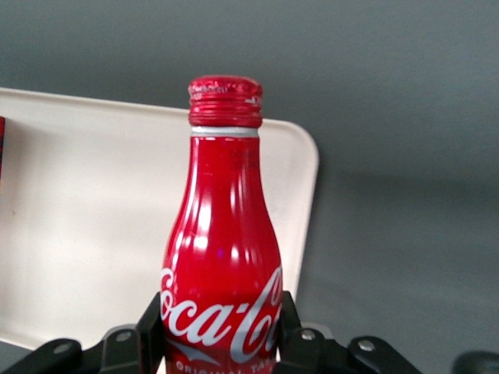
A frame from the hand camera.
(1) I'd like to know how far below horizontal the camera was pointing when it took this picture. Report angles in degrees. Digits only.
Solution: 82
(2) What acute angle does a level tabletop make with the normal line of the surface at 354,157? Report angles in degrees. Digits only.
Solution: 90
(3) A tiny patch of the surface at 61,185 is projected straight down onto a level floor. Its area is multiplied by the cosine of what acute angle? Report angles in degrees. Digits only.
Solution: 0
